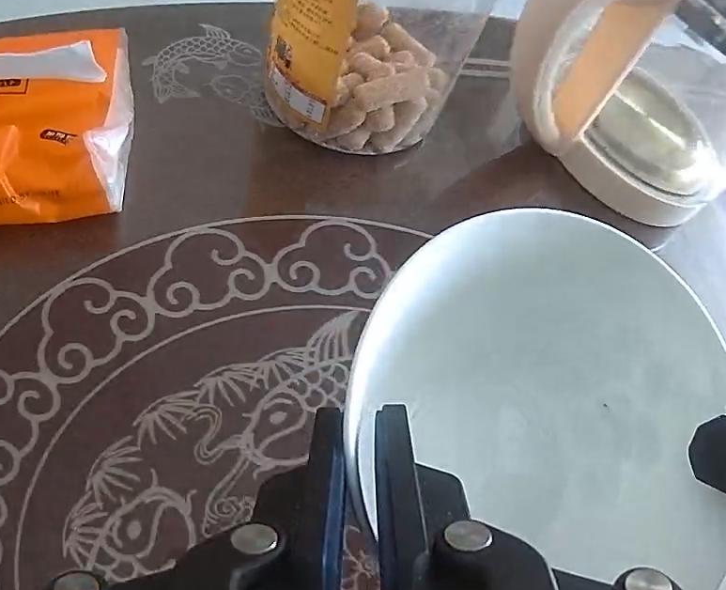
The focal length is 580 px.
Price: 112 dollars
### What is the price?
The price is 112 dollars.

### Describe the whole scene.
A dark brown table decorated with pale fish and swirling cloud patterns fills most of the view. A black gripper is closed around the rim of a white dish in front. Behind it are an orange tissue packet, a clear container of light brown snack pieces, and a clear vessel with a pale handle and base.

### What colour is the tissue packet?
Mostly orange

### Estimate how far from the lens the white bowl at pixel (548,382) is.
0.163 metres

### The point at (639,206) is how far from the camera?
0.338 metres

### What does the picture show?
A black gripper holds the rim of a white dish over a dark, patterned table with a few other items on it.

